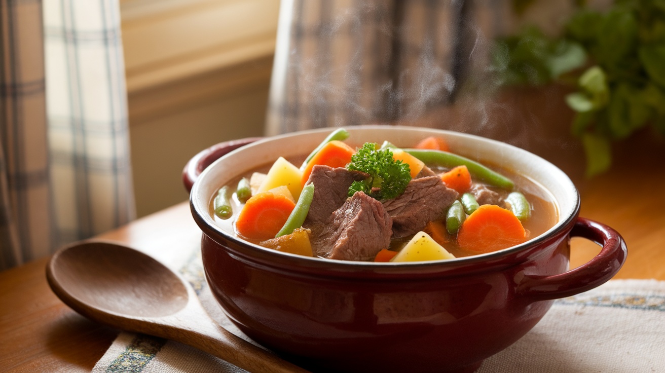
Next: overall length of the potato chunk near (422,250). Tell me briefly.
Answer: Roughly 2.4 cm.
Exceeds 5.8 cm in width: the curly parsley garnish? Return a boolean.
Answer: False
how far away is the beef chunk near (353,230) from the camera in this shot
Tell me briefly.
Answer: It's about 41.8 cm away.
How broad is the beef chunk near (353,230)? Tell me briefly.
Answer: Around 3.7 cm across.
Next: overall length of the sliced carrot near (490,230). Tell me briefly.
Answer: Approximately 3.0 cm.
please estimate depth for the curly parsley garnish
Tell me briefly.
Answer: Around 45.7 cm.
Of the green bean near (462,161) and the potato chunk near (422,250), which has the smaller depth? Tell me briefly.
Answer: The potato chunk, it seems.
